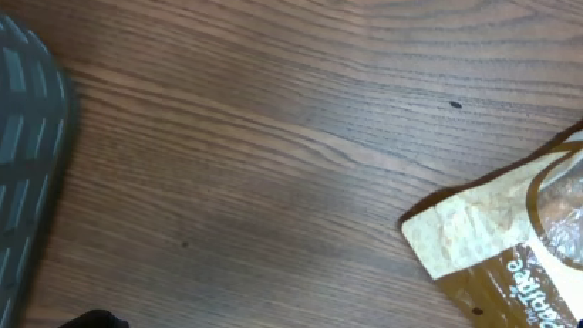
Please tell me the depth of pixel column 29, row 94 as seen from the camera.
=> Approx. 23.5 centimeters.
Is pixel column 12, row 156 at a shallower depth than pixel column 228, row 318? Answer yes or no.
=> Yes.
Depth estimate for pixel column 159, row 280, please.
=> Approx. 32.0 centimeters.
